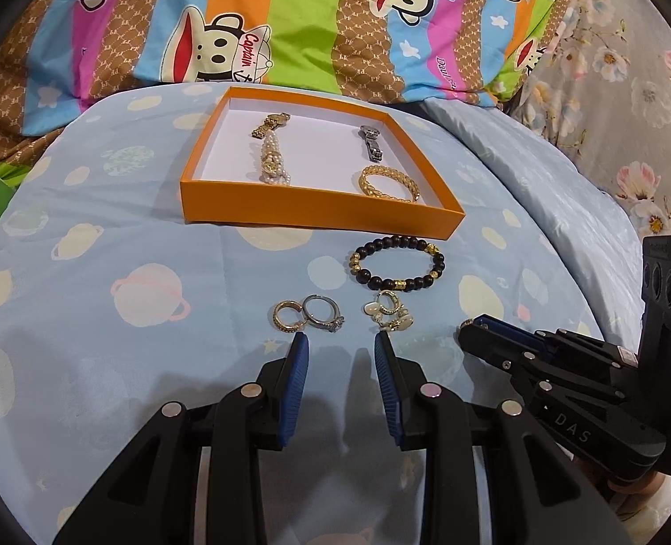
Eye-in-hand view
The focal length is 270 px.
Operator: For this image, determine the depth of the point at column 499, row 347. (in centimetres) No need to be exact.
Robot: Roughly 13 centimetres from the viewpoint.
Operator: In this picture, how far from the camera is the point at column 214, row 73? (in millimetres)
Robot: Roughly 348 millimetres from the viewpoint.
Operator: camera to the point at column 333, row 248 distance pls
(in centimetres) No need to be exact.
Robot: About 18 centimetres from the camera.
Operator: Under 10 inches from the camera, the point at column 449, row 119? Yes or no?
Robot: No
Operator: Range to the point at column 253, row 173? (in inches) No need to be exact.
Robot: Roughly 8 inches.
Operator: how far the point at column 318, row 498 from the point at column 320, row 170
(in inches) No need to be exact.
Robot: Approximately 9 inches.
